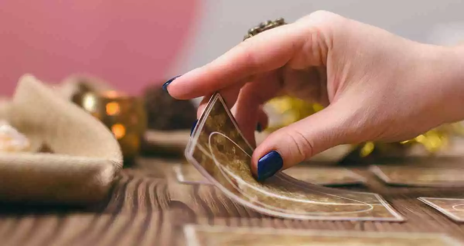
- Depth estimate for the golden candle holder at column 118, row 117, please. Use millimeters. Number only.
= 414
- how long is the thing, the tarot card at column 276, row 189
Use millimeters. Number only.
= 113
